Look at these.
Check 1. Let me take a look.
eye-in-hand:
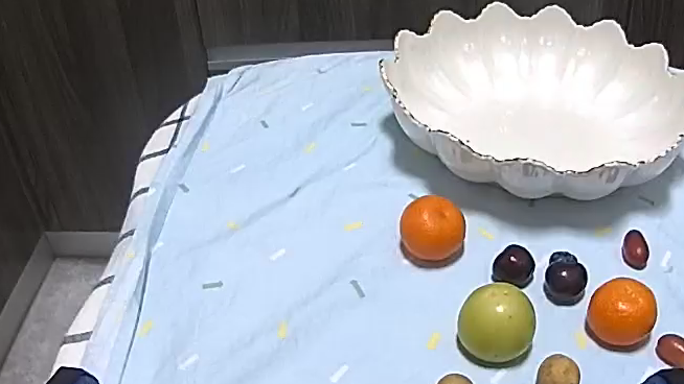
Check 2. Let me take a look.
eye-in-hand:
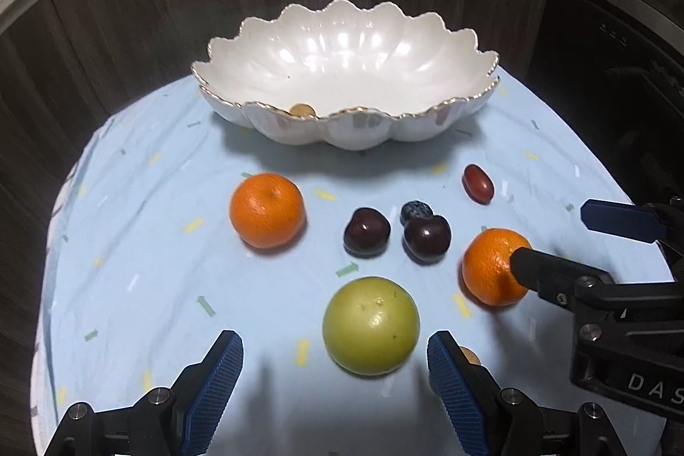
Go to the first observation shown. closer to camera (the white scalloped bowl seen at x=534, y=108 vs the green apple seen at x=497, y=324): the green apple
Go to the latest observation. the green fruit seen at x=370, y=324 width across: 4.5 cm
